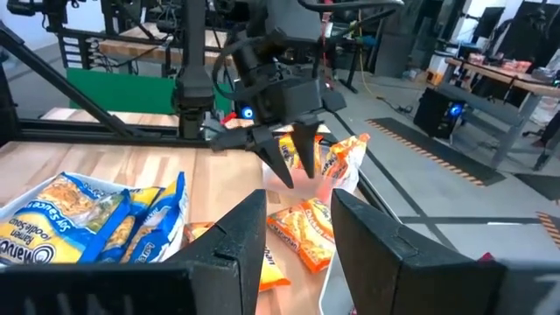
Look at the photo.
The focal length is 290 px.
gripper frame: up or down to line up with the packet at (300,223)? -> Down
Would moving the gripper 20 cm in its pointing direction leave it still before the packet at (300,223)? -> Yes
